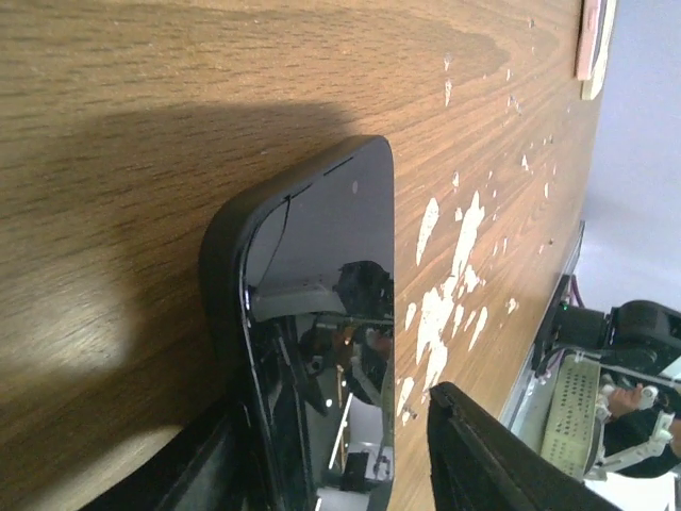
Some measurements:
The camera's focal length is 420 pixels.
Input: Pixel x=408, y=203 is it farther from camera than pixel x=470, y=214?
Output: No
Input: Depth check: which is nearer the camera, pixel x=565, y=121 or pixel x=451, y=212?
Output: Pixel x=451, y=212
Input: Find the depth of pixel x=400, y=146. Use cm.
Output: 13.5 cm
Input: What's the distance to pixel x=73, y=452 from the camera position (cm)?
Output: 6.6 cm
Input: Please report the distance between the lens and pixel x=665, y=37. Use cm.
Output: 63.3 cm
